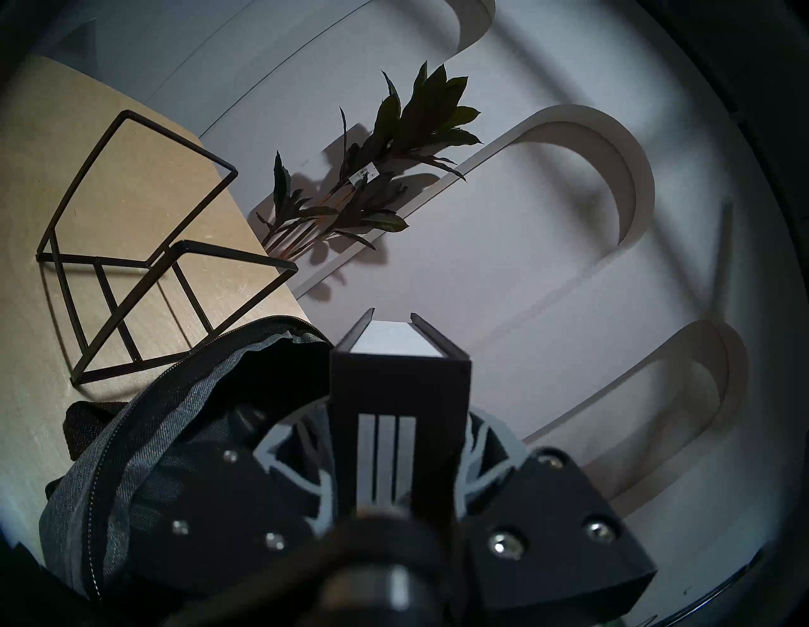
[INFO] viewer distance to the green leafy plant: 1.394 meters
